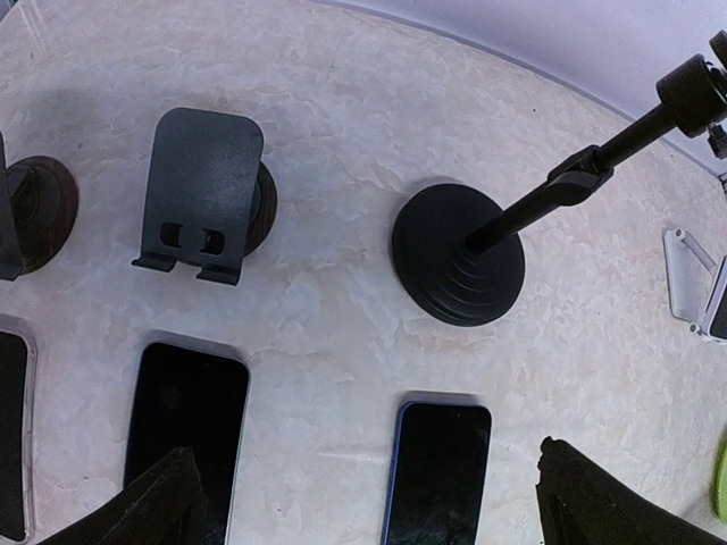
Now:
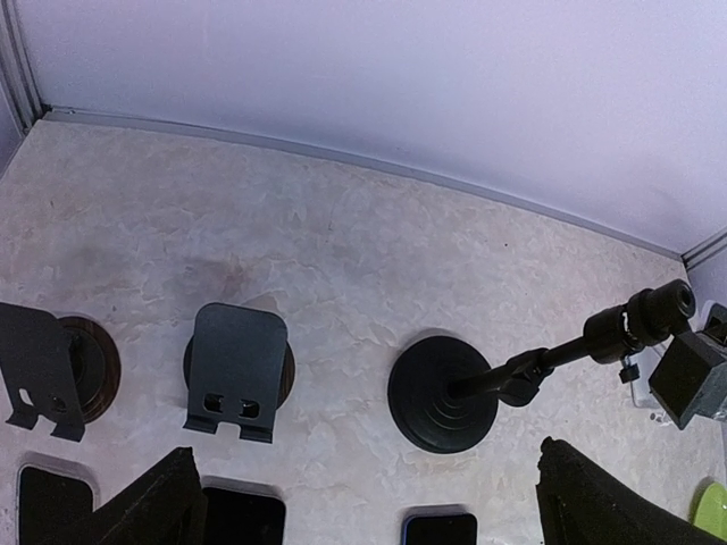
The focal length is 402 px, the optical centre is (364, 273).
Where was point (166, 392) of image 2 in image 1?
[123, 231]
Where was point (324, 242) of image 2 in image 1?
[324, 78]
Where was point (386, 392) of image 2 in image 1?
[388, 242]
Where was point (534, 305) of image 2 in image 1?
hidden
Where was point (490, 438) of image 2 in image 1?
[511, 317]
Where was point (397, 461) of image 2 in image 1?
[396, 329]
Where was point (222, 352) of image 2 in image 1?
[183, 168]
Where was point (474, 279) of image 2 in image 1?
[497, 137]
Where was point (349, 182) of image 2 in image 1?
[357, 26]
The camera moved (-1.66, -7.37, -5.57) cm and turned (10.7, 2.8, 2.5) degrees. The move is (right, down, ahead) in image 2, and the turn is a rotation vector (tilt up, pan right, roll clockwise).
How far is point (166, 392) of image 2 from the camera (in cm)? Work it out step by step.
Same point in image 1: (123, 231)
Lens distortion: too large to triangulate
Estimated depth ≈ 29.0 cm
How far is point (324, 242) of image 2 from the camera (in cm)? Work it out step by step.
Same point in image 1: (324, 78)
Lens distortion: too large to triangulate
Estimated depth ≈ 40.0 cm
